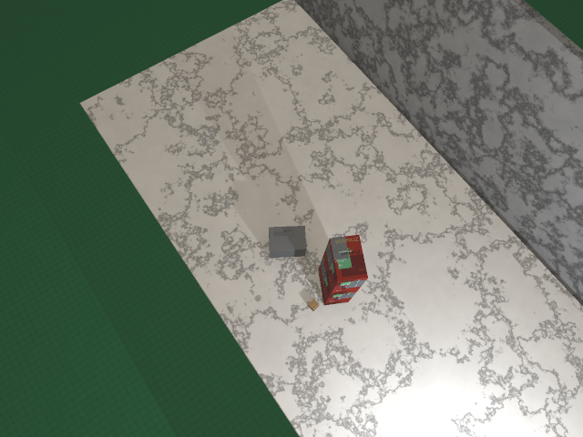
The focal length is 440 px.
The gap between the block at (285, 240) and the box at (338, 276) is 49 mm.
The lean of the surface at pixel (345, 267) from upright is 90 deg.
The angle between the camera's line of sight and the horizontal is 68 deg.
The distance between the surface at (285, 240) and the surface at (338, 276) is 255 mm.
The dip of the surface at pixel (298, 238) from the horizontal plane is 0 deg.
